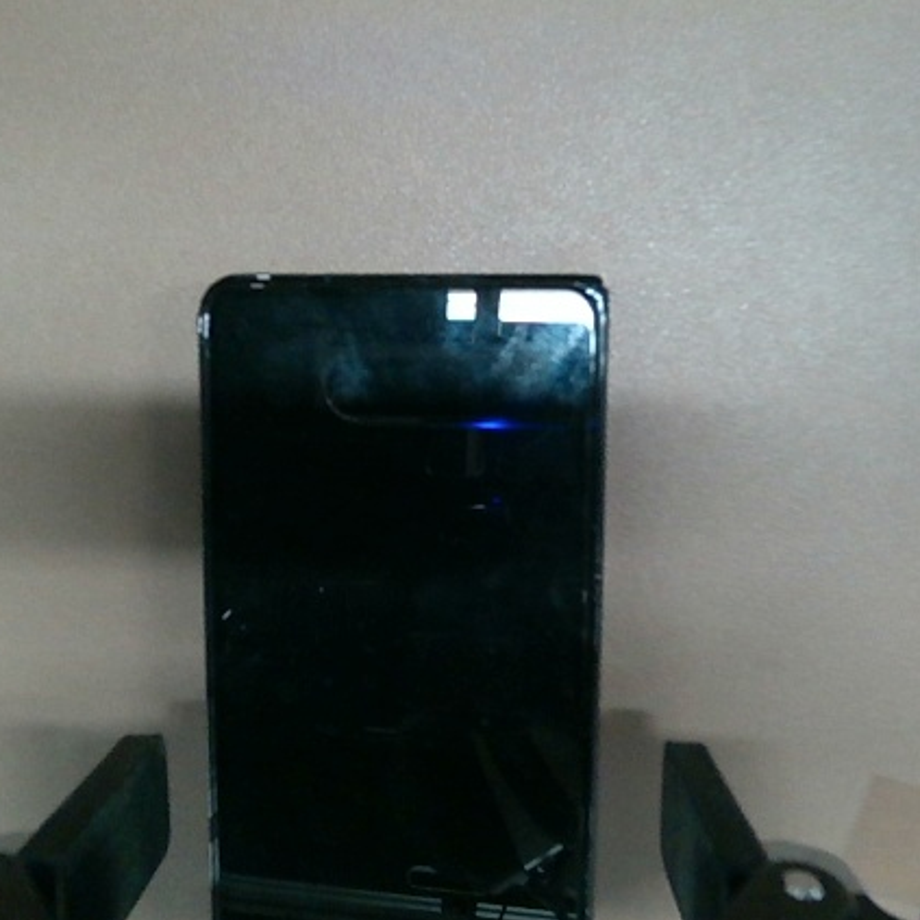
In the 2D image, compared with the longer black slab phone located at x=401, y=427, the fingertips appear lower.
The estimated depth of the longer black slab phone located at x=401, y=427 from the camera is 140 millimeters.
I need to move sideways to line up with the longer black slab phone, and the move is 2 millimeters to the left.
